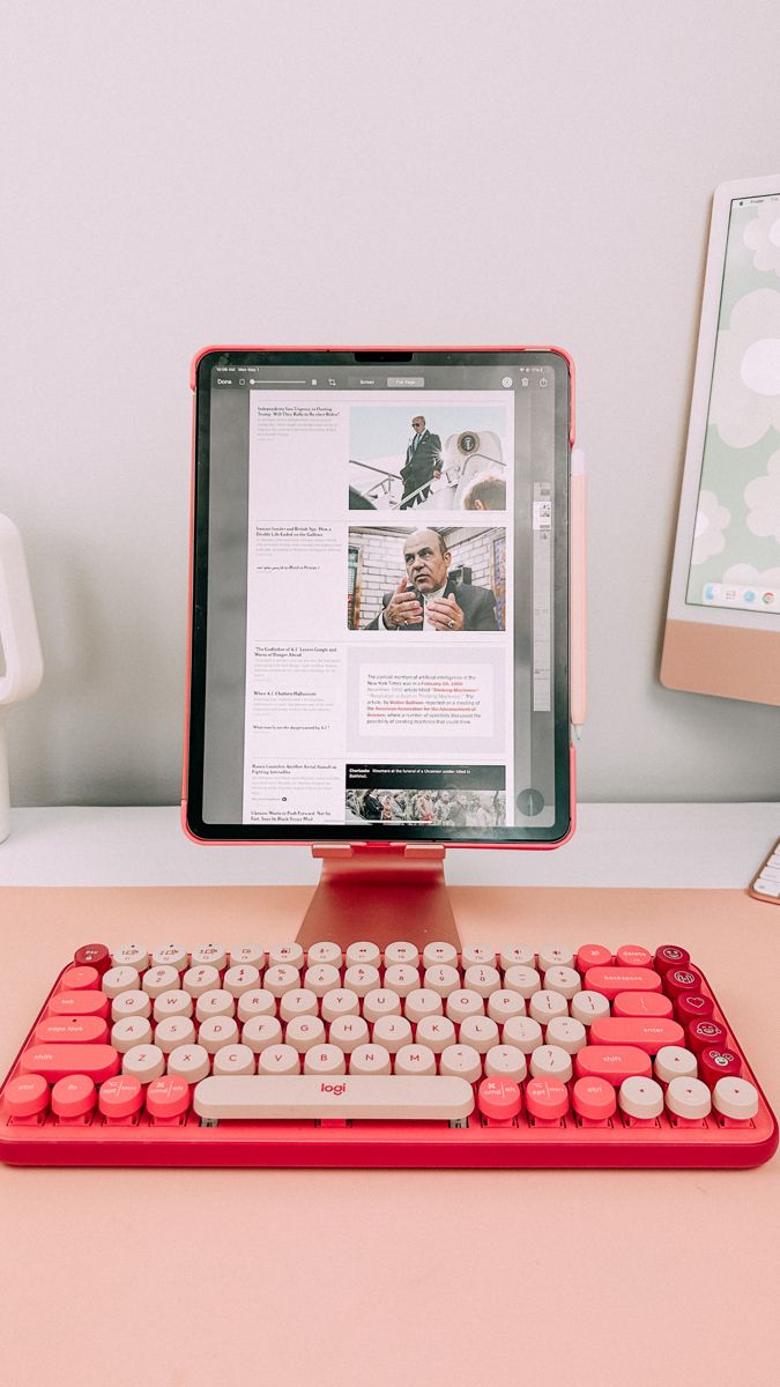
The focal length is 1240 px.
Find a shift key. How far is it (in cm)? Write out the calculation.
Pixel: (71, 1061)
Opposite edges: (21, 1061), (118, 1061)
Size in the image = 118 - 21 = 97 px
Real size ≈ 4.2 cm
Distance = focal length · real size / size in the image = 1240 · 4.2 / 97 = 53.7 cm
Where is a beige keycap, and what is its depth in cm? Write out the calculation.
Pixel: (335, 1098)
Opposite edges: (193, 1098), (474, 1098)
Size in the image = 474 - 193 = 281 px
Real size ≈ 11.8 cm
Distance = focal length · real size / size in the image = 1240 · 11.8 / 281 = 52.1 cm
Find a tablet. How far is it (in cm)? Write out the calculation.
Pixel: (379, 596)
Opposite edges: (374, 838), (384, 351)
Size in the image = √((384 - 374)² + (838 - 351)²) = 487 px
Real size ≈ 27.3 cm
Distance = focal length · real size / size in the image = 1240 · 27.3 / 487 = 69.5 cm
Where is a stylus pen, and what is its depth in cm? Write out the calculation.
Pixel: (578, 595)
Opposite edges: (578, 449), (578, 740)
Size in the image = 740 - 449 = 291 px
Real size ≈ 16.0 cm
Distance = focal length · real size / size in the image = 1240 · 16.0 / 291 = 68.2 cm
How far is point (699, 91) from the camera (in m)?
0.814
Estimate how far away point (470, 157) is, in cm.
82.0
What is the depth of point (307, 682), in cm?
70.1
